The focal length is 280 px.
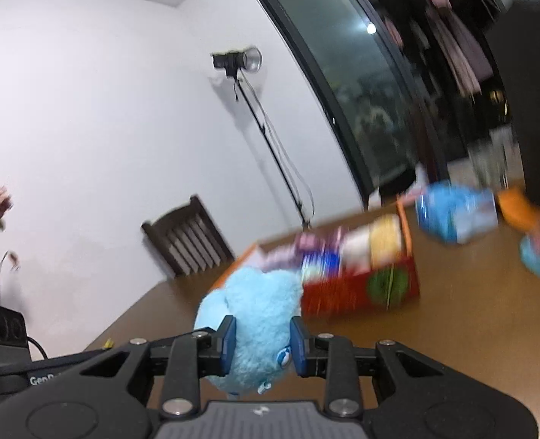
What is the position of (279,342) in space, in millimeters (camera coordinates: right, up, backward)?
(5, -60, -131)

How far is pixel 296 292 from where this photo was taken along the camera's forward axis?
15.6 centimetres

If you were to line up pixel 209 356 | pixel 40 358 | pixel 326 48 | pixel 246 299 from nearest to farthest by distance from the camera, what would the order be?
pixel 209 356, pixel 246 299, pixel 40 358, pixel 326 48

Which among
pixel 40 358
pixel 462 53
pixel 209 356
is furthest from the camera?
pixel 462 53

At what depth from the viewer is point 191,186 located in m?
1.41

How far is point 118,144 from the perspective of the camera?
1.07m

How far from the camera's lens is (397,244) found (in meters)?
0.39

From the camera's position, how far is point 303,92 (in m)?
1.80

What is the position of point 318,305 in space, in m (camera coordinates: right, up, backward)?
(0.066, -0.114, -0.363)

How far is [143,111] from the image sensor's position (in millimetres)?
1251

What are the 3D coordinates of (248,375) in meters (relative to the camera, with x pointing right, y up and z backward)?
(-0.010, -0.074, -0.121)

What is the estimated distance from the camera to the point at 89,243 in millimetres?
843

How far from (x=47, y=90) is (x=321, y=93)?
64.35 inches

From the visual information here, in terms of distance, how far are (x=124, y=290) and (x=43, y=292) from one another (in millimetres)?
318

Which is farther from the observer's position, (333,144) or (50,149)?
(333,144)

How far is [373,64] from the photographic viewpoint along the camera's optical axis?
1.67m

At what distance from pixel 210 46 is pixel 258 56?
1.658ft

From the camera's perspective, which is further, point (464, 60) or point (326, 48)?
point (464, 60)

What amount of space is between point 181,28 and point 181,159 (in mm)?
1273

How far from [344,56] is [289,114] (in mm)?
597

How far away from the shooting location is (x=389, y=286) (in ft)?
1.04

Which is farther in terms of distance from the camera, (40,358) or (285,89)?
(285,89)

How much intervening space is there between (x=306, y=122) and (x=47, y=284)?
1.74 m
